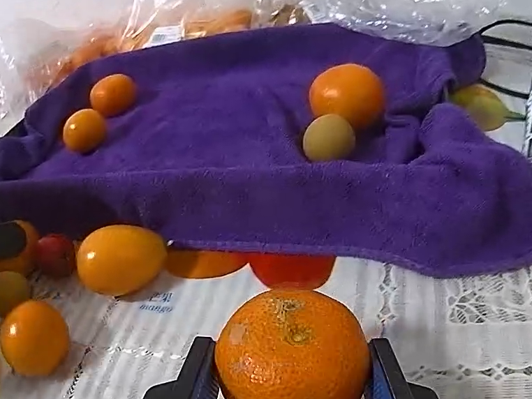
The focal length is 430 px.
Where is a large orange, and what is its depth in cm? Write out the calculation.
Position in the image: (292, 351)
Endpoints: (216, 364), (369, 364)
Span in the image = 369 - 216 = 153 px
Actual span ~ 3.9 cm
Distance from the camera = focal length * actual span / span in the image = 430 * 3.9 / 153 = 11.0 cm
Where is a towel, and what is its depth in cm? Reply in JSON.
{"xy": [401, 197], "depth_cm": 15.8}
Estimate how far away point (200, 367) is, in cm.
10.1
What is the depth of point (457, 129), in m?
0.175
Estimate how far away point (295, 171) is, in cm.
16.9
